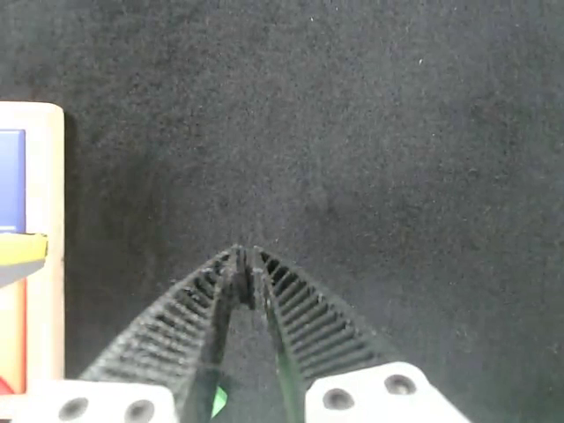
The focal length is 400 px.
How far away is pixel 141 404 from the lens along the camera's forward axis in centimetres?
7.3

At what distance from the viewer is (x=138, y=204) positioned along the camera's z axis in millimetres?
162

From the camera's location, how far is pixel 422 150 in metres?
0.167

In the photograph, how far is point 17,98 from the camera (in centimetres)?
16.0

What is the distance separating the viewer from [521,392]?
0.169 metres

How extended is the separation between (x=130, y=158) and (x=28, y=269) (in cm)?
5.4

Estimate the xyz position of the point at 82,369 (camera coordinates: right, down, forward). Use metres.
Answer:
(-0.078, 0.066, 0.161)

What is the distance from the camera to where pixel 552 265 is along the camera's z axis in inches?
6.67

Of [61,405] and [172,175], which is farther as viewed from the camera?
[172,175]

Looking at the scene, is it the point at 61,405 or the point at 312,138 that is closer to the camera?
the point at 61,405

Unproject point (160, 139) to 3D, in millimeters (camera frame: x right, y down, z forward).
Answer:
(-47, -27, 163)

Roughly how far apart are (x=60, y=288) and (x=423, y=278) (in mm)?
147

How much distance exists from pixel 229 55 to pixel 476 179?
115 millimetres

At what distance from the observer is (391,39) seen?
0.167 m

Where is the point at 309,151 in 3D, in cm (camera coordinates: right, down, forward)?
(1.4, -2.2, 16.5)

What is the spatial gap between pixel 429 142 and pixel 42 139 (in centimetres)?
15.4

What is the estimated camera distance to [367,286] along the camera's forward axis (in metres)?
0.166

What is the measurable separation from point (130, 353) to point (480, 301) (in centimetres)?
14.3

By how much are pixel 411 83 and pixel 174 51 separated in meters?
0.099

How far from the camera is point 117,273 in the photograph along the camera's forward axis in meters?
0.161
